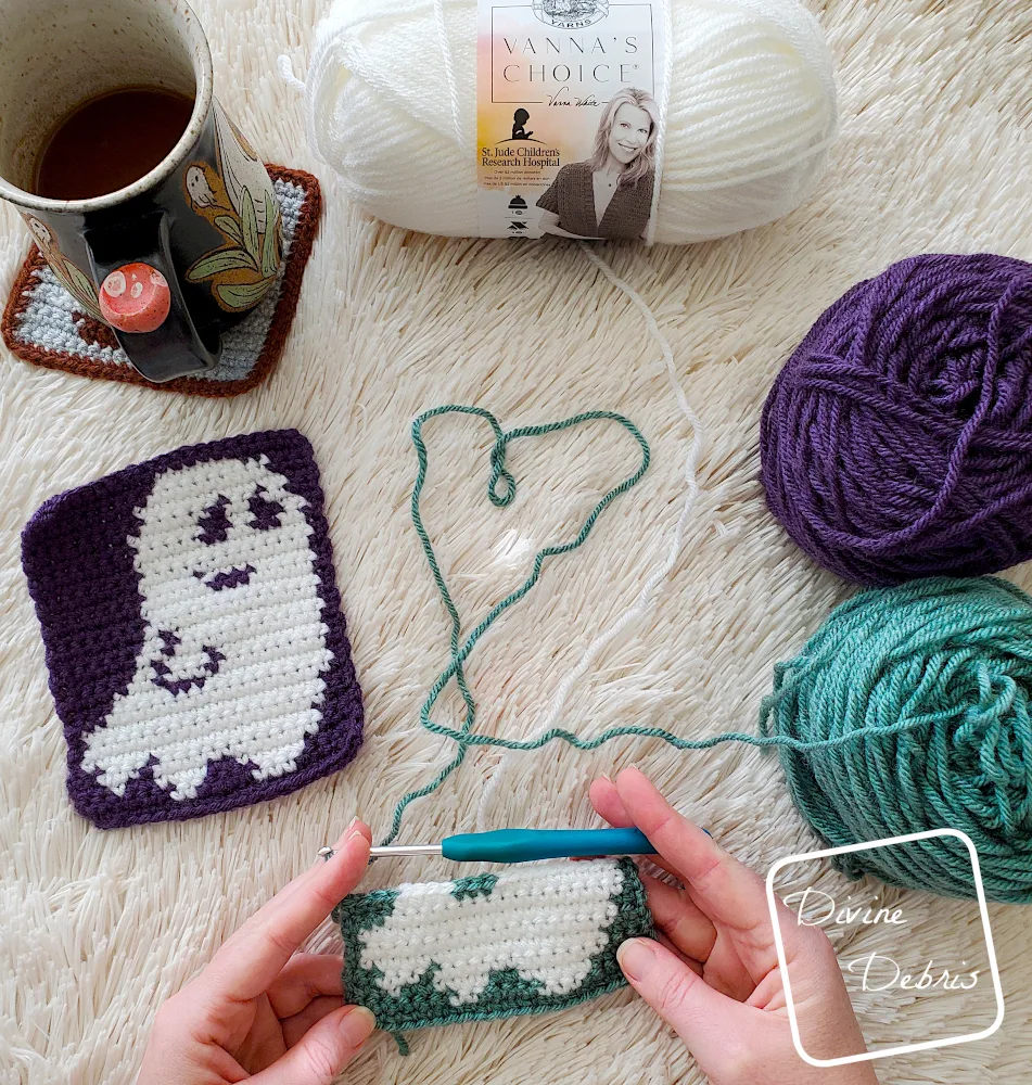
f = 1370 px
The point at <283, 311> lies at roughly 0.529 m from the camera.
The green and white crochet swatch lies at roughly 0.490 m from the camera.
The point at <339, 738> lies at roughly 0.508 m from the camera.
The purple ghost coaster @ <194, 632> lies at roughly 0.516 m from the camera.
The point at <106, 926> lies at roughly 0.508 m from the camera.
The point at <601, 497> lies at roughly 0.524 m from the camera.
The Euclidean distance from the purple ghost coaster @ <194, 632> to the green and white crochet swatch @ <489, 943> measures 0.159 m.
